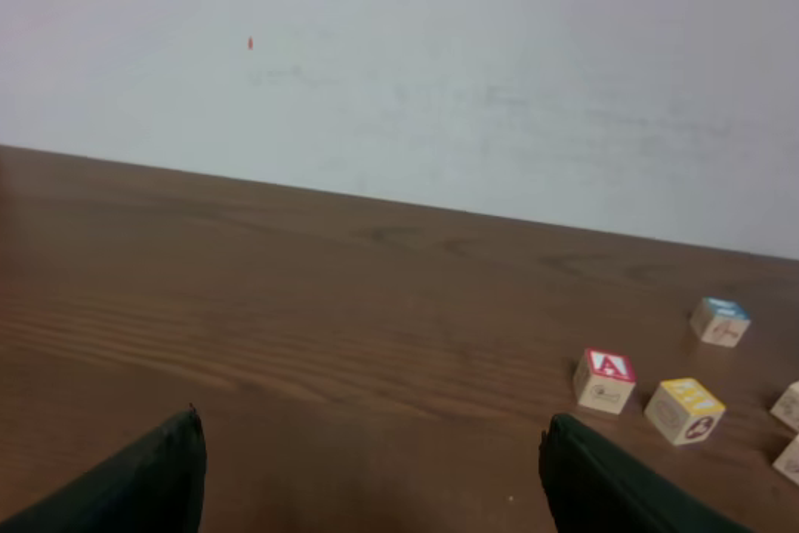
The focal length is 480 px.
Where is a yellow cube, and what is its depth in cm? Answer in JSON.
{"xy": [687, 410], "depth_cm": 30.5}
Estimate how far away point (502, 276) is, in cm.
48.2
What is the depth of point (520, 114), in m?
0.543
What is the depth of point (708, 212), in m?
0.579
